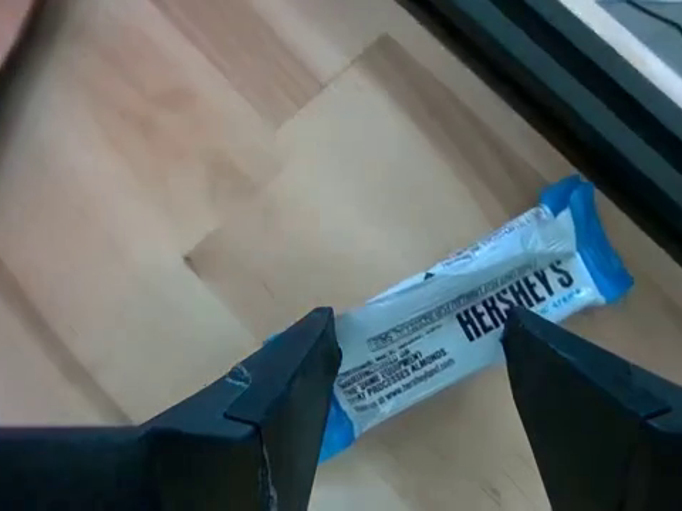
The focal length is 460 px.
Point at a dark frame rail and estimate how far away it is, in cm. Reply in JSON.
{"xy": [672, 158], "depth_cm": 11.1}
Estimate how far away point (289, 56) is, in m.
0.135
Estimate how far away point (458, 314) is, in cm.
11.3
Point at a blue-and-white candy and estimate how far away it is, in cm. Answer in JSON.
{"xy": [466, 320], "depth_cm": 11.3}
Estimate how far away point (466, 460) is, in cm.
11.8
